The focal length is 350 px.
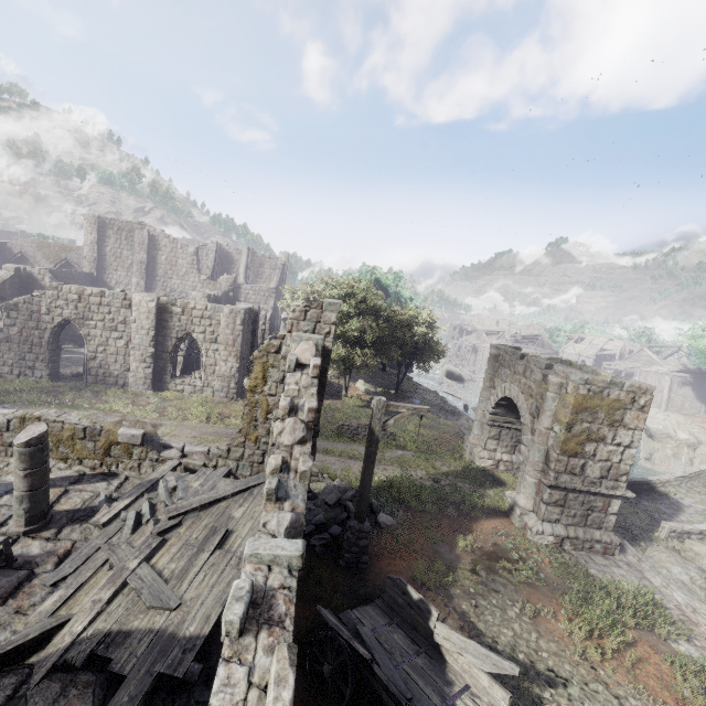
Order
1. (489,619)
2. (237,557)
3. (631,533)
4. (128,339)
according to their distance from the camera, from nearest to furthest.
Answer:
(237,557) < (489,619) < (631,533) < (128,339)

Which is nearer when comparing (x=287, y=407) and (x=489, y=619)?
(x=287, y=407)

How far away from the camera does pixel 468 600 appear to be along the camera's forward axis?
9.02 metres

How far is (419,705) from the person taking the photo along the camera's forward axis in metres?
5.70

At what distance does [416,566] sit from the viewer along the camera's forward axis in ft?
31.8

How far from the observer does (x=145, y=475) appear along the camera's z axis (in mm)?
10086

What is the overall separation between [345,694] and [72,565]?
5572mm

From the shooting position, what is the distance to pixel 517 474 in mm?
17781

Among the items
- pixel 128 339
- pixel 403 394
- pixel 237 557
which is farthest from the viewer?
pixel 403 394

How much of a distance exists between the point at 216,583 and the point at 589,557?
40.1ft

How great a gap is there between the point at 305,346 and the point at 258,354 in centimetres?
222

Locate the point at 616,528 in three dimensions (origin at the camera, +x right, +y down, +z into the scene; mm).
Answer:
(11127, 7442, 14930)

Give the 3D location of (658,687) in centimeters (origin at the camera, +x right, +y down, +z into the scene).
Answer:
(649, 713, 752)

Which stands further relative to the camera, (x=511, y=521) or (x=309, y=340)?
(x=511, y=521)

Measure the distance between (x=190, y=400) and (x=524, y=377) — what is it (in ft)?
58.8

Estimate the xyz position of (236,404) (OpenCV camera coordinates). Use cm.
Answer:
(-716, 315, 2170)

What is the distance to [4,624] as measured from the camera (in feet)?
18.6

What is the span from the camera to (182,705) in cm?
496

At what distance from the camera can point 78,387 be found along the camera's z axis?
67.8 ft

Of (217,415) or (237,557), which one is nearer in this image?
(237,557)

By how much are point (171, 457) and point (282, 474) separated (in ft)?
17.8

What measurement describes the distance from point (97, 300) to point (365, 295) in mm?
15716

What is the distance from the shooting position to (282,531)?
5.60 metres
